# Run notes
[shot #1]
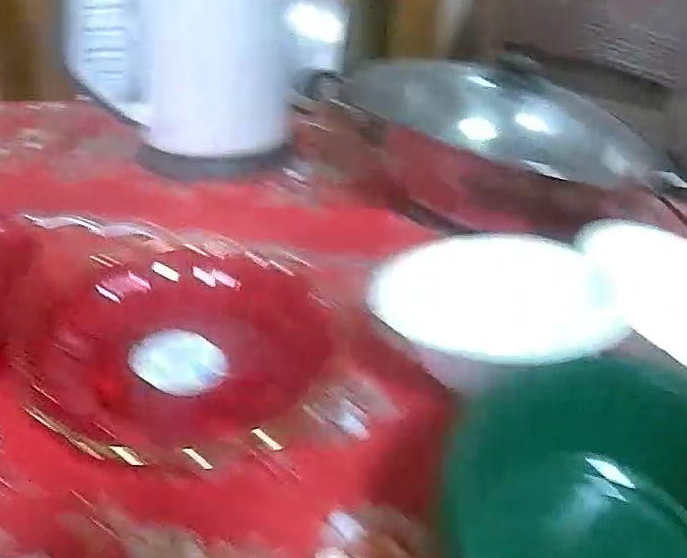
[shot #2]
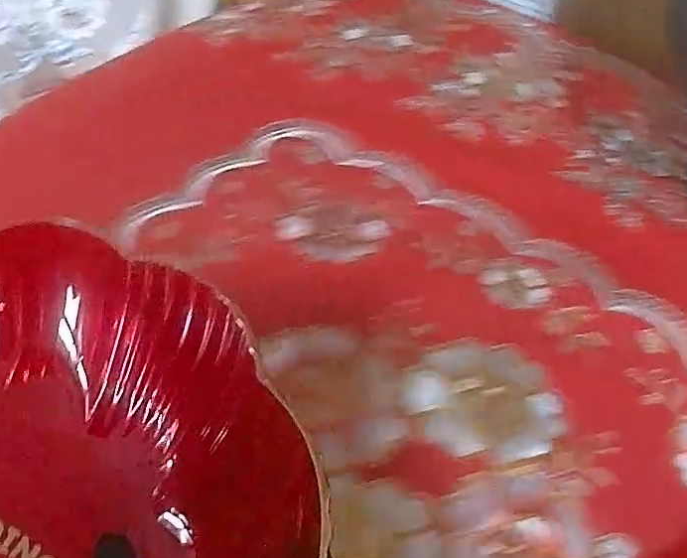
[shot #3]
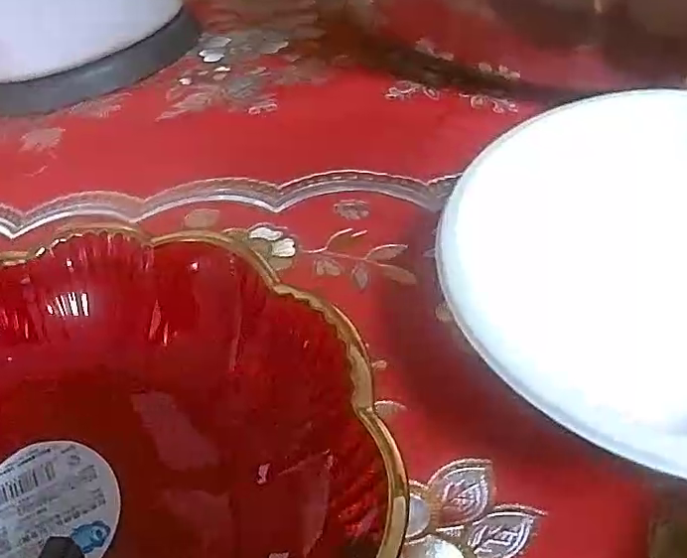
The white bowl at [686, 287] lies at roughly 16.4 cm from the camera.
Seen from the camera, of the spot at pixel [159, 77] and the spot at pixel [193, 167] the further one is the spot at pixel [159, 77].
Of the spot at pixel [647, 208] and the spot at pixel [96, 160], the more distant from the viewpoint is the spot at pixel [96, 160].
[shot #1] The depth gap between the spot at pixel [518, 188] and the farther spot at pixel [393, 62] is 14.5 cm.
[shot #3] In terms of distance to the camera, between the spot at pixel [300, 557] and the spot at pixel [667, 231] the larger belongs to the spot at pixel [667, 231].
